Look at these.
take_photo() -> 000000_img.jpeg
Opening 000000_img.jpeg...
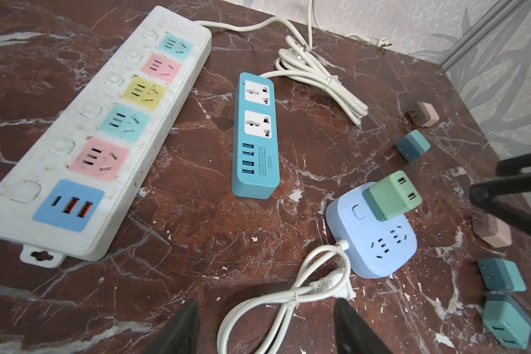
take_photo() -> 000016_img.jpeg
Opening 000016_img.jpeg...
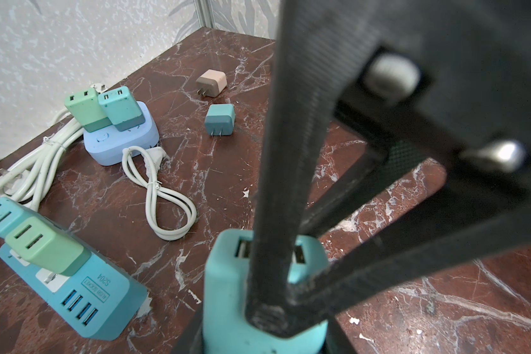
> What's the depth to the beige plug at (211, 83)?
about 0.393 m
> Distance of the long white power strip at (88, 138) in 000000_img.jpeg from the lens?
about 0.192 m
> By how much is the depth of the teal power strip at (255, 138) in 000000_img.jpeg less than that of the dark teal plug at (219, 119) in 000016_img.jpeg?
0.079 m
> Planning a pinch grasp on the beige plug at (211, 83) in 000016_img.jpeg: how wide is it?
about 0.054 m
